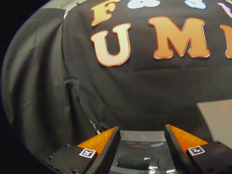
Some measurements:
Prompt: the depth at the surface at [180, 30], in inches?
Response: ~14.9 inches

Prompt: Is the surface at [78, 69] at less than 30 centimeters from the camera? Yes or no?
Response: no

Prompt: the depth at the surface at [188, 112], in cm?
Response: ~52.9 centimeters

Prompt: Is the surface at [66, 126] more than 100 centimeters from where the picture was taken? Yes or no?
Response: no

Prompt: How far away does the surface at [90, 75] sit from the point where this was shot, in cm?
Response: ~80.7 centimeters

